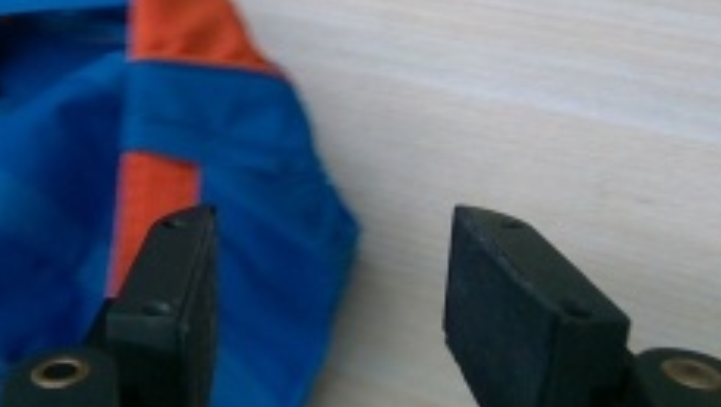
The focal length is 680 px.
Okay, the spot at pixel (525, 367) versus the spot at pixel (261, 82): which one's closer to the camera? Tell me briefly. I'd say the spot at pixel (525, 367).
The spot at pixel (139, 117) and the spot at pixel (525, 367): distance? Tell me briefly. It's about 0.10 m.
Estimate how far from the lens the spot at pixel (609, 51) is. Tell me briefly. About 0.18 m.
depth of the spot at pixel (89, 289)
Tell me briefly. About 0.18 m.
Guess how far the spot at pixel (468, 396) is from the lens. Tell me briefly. Roughly 0.17 m.
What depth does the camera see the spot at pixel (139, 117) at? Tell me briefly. 0.15 m.
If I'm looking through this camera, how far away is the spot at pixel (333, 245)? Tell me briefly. The spot at pixel (333, 245) sits about 0.17 m away.
